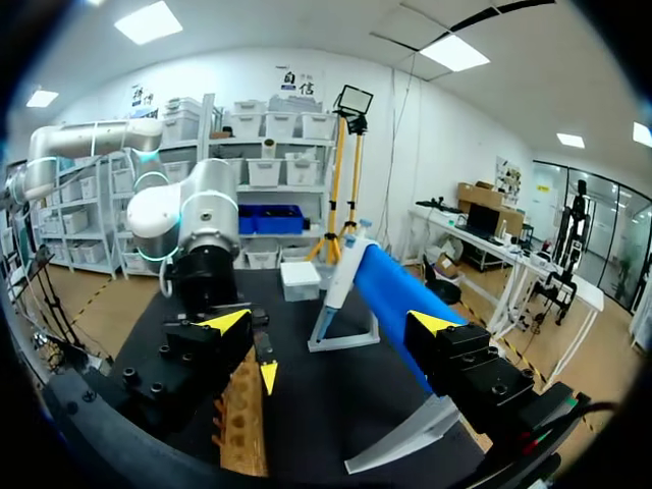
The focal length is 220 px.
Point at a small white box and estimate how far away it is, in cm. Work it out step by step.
Position in the image: (300, 277)
Edge pixels: (282, 282), (319, 280)
Size in the image = sqrt((319 - 282)^2 + (282 - 280)^2) = 37 px
True size: about 10.6 cm
Depth = focal length * true size / size in the image = 220 * 10.6 / 37 = 63.0 cm
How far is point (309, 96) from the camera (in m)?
2.01
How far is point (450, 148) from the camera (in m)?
2.65
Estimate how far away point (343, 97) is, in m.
1.41
